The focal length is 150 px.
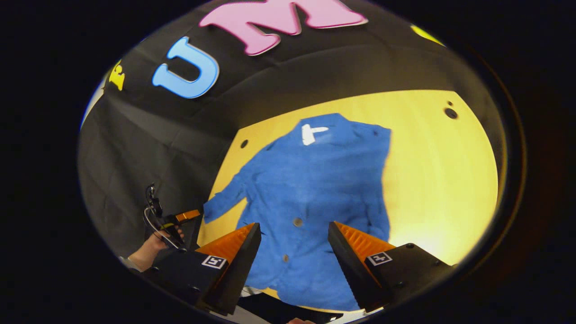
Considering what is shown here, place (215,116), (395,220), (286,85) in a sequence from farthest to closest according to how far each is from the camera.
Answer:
(215,116)
(286,85)
(395,220)

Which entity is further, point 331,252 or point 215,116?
point 215,116

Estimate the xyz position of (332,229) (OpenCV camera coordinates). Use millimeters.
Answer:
(43, 71, 124)

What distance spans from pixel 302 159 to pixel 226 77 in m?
0.45

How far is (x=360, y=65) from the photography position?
301 millimetres

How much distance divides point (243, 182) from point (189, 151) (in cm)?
61.5

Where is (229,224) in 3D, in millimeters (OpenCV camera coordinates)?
(-228, 258, 482)

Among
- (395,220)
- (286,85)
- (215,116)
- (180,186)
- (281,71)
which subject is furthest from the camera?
(180,186)

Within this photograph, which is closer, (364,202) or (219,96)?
(364,202)

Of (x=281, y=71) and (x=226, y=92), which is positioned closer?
(x=281, y=71)

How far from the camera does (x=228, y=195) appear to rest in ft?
1.86

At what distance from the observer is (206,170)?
99.8cm

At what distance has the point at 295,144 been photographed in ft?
1.58

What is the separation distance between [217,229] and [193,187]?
64.9 centimetres

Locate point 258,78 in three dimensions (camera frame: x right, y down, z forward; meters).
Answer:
(-0.107, -0.354, 0.421)

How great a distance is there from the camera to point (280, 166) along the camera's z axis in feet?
1.54

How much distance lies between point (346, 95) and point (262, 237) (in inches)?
24.59

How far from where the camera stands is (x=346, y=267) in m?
0.07

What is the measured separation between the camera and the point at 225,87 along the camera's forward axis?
0.46 m

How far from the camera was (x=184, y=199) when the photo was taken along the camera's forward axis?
86.1cm

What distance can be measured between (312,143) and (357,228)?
307 millimetres

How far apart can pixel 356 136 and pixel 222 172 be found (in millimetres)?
672

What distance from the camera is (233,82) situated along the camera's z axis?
0.43 meters
